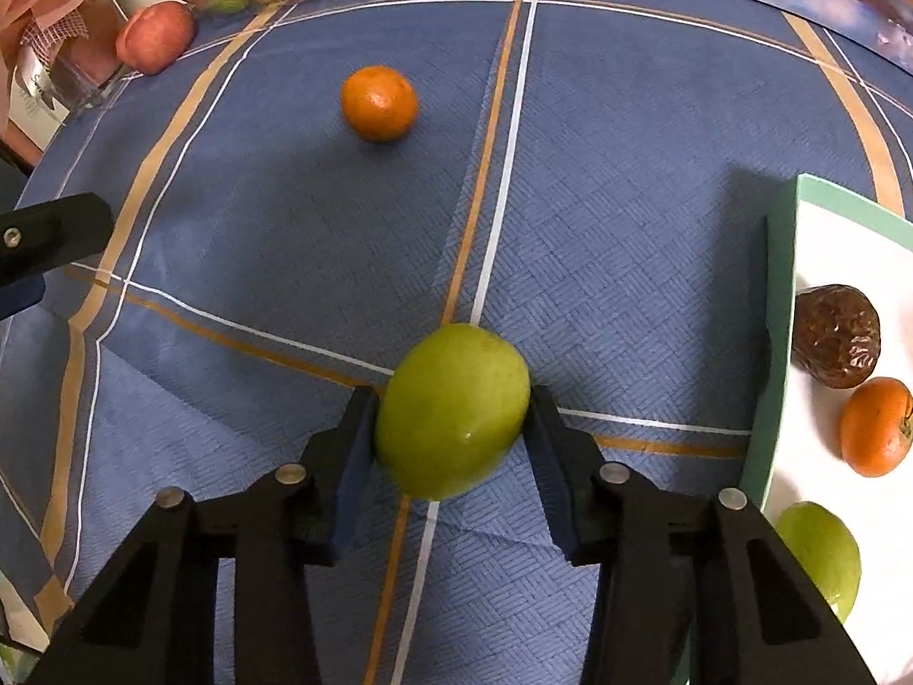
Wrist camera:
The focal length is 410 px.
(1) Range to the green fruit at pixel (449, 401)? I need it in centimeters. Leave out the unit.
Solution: 9.7
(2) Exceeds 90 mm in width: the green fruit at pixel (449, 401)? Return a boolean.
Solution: false
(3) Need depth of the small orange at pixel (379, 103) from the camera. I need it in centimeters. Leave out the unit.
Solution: 15.7
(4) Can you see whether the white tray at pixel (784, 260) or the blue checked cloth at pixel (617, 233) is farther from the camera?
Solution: blue checked cloth
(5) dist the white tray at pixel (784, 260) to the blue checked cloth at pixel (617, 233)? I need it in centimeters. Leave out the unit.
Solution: 6.3
